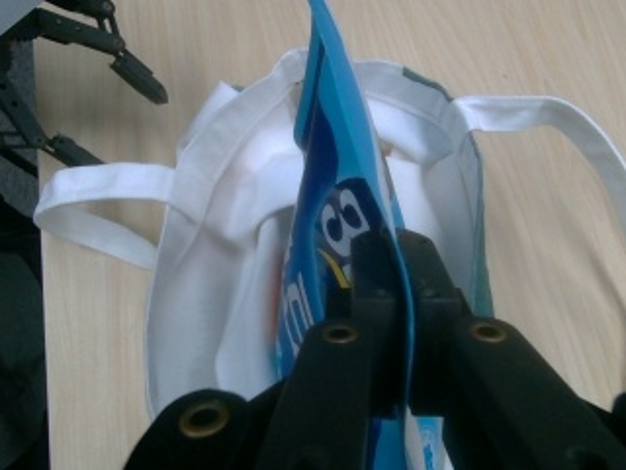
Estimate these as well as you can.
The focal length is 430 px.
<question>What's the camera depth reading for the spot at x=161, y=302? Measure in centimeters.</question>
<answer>25.4 centimetres</answer>
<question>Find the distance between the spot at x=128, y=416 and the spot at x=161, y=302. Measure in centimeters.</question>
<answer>10.1 centimetres</answer>
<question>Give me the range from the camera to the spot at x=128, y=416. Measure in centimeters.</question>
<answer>29.7 centimetres</answer>
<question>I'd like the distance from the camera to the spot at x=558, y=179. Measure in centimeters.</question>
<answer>34.1 centimetres</answer>
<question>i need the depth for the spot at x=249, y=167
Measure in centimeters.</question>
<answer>30.4 centimetres</answer>
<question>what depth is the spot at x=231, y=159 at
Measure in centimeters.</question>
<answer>29.9 centimetres</answer>
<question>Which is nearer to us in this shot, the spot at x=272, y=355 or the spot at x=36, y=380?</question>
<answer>the spot at x=272, y=355</answer>
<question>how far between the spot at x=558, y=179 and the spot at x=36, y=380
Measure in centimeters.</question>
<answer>48.0 centimetres</answer>
